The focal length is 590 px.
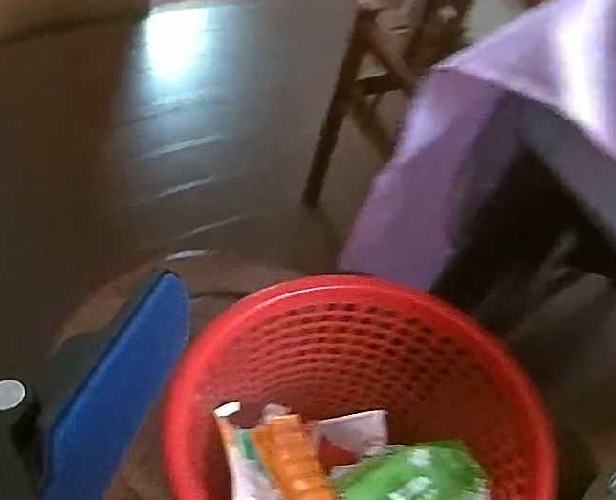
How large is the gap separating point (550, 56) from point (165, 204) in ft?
3.010

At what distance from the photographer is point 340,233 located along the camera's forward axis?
112.0 cm

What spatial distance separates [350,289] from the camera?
0.359 meters

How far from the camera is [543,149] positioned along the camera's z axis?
337 millimetres

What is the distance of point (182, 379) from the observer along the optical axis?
0.305 m

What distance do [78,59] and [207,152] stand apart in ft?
1.394

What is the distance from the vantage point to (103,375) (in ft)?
0.298

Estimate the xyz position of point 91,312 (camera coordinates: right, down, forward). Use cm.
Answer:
(-19.6, 6.4, 51.0)

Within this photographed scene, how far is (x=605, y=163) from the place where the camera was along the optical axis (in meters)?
0.299

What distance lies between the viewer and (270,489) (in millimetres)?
340

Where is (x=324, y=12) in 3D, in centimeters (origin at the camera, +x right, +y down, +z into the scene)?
(3.6, -68.3, 161.3)

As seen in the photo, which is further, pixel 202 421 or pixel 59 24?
pixel 59 24

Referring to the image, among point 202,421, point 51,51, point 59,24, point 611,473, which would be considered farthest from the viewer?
point 59,24

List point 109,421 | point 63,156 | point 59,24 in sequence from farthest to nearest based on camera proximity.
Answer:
1. point 59,24
2. point 63,156
3. point 109,421

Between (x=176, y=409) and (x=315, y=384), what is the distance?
143 millimetres

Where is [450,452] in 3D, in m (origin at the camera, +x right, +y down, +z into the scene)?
(0.081, 0.130, 0.347)

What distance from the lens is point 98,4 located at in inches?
57.91

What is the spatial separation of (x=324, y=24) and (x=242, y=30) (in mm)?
246

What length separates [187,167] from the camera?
1.161 meters

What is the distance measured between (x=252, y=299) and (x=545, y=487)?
0.197 m

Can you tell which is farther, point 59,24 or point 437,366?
point 59,24

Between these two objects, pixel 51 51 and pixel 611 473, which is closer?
pixel 611 473

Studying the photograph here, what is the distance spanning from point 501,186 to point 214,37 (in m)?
1.211
